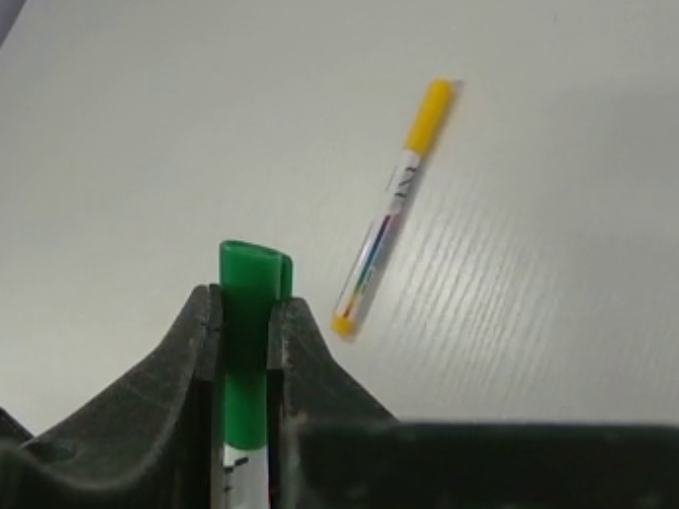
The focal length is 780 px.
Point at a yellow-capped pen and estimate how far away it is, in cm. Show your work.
Location: (439, 97)
Edges: (340, 332), (445, 81)
Size in pixels = sqrt((445 - 340)**2 + (332 - 81)**2) = 272 px
Physical size ~ 14.1 cm
Depth = focal length * physical size / size in pixels = 780 * 14.1 / 272 = 40.4 cm
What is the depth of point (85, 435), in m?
0.081
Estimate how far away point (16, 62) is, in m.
0.719
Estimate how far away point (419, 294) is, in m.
0.368
